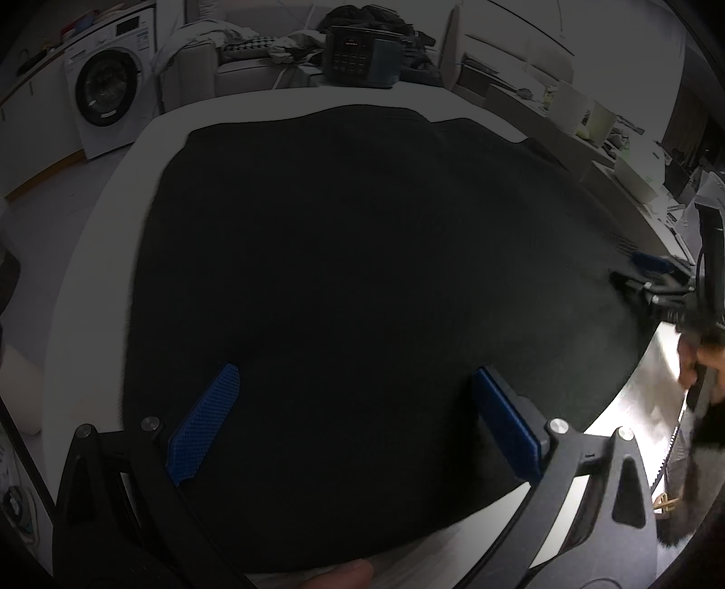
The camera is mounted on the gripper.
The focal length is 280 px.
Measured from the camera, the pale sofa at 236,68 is 104.3 centimetres away.
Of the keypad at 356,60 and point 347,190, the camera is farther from the keypad at 356,60.
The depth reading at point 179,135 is 29.1 centimetres.
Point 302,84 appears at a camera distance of 98.9 centimetres.
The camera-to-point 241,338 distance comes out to 12.6 centimetres.
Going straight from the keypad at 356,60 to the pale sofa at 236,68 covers 83.9 centimetres.
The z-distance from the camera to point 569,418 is 11.7 centimetres.
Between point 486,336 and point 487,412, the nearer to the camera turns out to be point 487,412.
